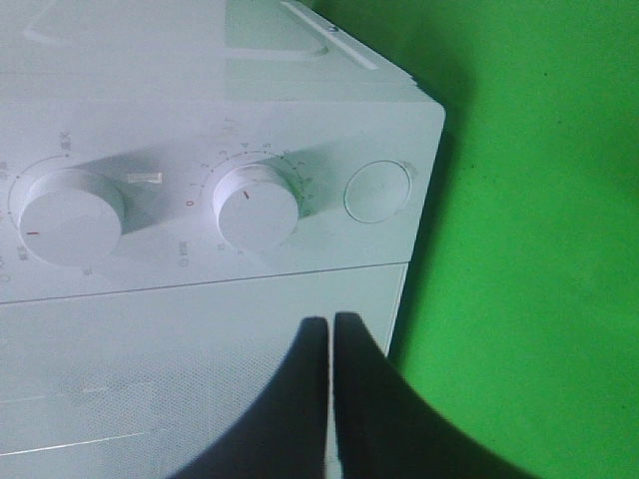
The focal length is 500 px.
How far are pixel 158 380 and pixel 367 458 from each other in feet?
0.77

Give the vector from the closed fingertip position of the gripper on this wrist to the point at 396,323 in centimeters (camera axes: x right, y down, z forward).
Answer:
(4.9, 3.4, 19.8)

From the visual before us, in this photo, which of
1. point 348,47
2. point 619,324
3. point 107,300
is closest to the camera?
point 619,324

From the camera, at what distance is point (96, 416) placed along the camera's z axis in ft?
0.89

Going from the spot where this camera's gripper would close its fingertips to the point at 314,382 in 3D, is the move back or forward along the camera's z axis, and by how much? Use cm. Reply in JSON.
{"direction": "back", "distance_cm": 3.4}

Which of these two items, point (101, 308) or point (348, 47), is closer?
point (101, 308)

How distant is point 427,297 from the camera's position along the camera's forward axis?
28.2 centimetres

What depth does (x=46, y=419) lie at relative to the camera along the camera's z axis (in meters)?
0.26

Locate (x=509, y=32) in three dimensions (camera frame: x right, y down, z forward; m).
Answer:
(0.081, -0.080, 0.214)

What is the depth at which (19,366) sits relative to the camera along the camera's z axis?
24.1 cm

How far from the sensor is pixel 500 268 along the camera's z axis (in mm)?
221

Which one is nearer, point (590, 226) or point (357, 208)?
point (590, 226)

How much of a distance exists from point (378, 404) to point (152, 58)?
20.4 centimetres

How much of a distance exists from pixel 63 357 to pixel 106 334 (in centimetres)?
2.3

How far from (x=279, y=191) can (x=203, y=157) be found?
0.04 metres

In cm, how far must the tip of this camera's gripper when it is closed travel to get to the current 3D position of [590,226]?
11.5

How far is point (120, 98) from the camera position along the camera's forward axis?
0.629 feet

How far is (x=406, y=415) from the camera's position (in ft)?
0.25

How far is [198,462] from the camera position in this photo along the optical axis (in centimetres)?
6.2

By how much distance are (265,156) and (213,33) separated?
0.347 ft

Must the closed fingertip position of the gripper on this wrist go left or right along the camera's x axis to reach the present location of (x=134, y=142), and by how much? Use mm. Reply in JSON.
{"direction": "left", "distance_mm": 74}

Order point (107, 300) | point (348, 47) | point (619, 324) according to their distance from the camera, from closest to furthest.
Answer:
point (619, 324), point (107, 300), point (348, 47)

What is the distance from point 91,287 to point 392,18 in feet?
0.77

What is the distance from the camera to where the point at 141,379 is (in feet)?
0.88

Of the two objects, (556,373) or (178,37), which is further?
(178,37)

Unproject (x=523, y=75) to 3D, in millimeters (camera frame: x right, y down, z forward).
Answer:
(83, -60, 205)

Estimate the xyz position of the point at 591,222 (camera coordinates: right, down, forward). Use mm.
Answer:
(95, 0, 177)
